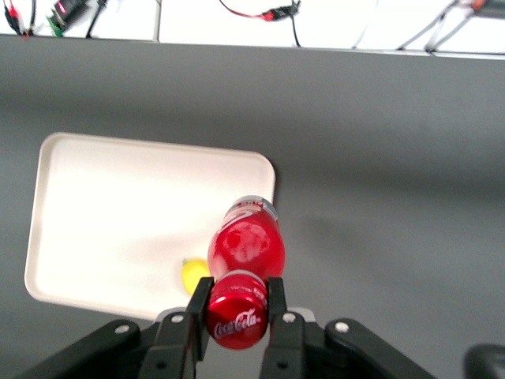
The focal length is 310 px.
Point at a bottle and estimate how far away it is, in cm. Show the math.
Location: (245, 245)
Endpoints: (209, 272), (281, 274)
Span in pixels = √((281 - 209)² + (274 - 272)²) = 72 px
True span ≈ 4.3 cm
Distance from the camera = focal length × true span / span in pixels = 310 × 4.3 / 72 = 18.5 cm
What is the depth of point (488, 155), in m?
0.429
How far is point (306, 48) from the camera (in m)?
0.461
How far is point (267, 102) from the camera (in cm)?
46.3
